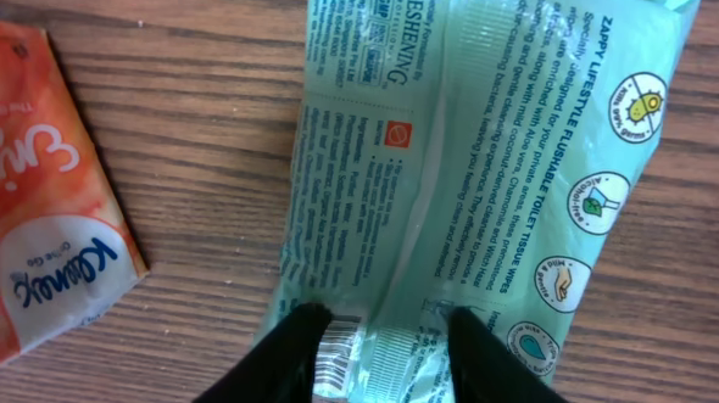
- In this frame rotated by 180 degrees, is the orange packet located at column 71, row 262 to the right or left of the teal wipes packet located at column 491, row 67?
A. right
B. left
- A. right
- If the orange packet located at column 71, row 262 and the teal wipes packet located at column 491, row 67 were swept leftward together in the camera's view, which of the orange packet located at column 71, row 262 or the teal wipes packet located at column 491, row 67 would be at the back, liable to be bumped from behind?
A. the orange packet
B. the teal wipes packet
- B. the teal wipes packet
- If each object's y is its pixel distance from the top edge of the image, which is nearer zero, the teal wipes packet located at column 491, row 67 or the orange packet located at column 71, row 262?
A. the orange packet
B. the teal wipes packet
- B. the teal wipes packet
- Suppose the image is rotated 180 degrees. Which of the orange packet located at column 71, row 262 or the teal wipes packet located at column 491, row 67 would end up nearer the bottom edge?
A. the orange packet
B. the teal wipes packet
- B. the teal wipes packet
